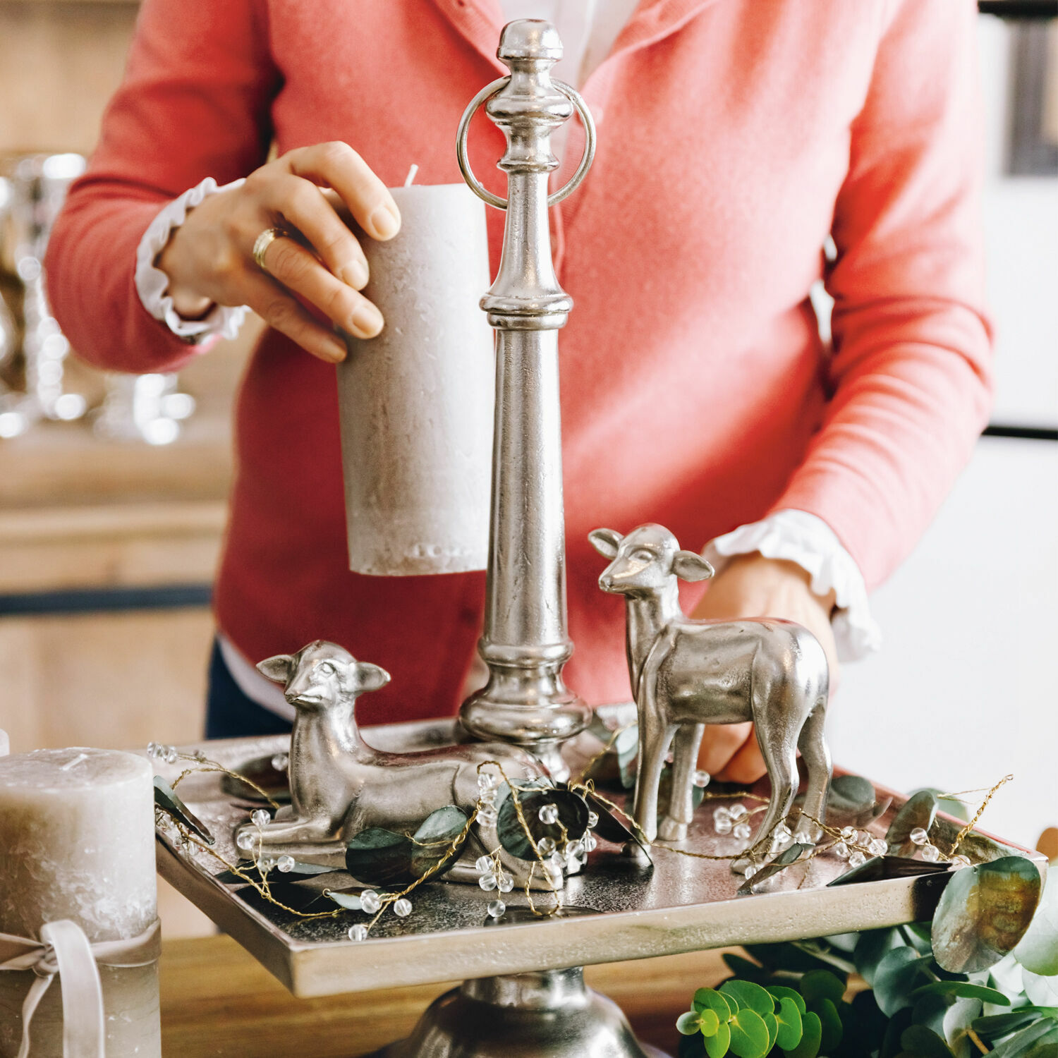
From the lens, the gold wire garland is about 90 centimetres away.
Of the white ruffled cuff at <816, 563> and the silver serving tray, the lower depth value goes to the silver serving tray.
The depth of the standing silver deer figurine at <712, 683> is 94 centimetres.
The camera sees the point at <769, 441> at a depth of 132 centimetres.
The photo places the point at <43, 820> at a depth of 85 centimetres.
Looking through the camera, the point at <119, 848> is about 86 centimetres away.
